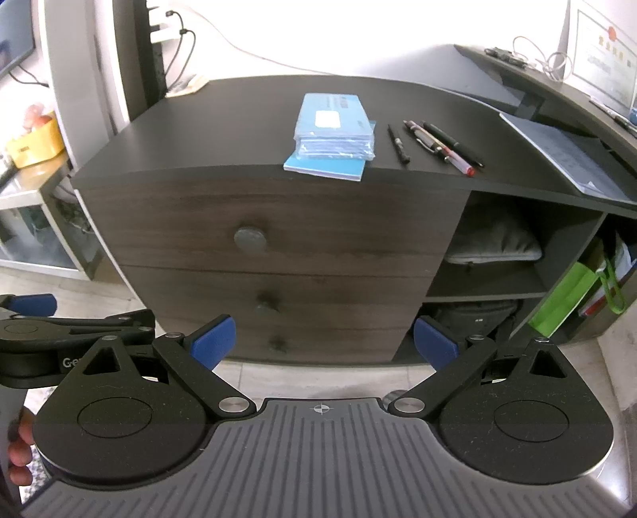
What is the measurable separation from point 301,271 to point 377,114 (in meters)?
0.27

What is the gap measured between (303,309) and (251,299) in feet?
0.30

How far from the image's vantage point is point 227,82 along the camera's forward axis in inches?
23.40

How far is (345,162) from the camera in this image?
31.0 cm

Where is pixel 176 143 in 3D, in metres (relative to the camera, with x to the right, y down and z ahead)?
(-0.208, -0.159, 0.361)

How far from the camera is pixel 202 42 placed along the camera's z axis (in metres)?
0.55

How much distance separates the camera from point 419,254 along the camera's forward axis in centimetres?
39.9

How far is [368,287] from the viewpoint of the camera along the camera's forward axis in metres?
0.46

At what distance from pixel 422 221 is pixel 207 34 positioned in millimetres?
669

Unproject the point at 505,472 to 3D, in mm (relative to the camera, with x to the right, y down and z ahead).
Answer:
(31, 38, 34)

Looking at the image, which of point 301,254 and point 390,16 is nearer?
point 301,254

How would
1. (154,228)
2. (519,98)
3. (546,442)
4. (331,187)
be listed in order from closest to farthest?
(546,442)
(331,187)
(154,228)
(519,98)

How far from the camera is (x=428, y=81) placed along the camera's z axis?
0.60m

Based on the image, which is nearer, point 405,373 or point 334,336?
point 334,336

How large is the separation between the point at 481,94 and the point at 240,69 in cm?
61.0

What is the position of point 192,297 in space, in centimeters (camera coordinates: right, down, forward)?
(-24.8, 7.7, 51.5)

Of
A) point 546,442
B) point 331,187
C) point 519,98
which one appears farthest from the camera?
point 519,98

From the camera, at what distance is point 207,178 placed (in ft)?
1.04

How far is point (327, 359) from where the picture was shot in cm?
67.3

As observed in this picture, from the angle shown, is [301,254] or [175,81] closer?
[301,254]

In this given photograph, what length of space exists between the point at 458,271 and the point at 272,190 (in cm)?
43.0

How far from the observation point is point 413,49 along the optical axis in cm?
55.0

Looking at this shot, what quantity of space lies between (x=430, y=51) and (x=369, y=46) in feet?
0.48
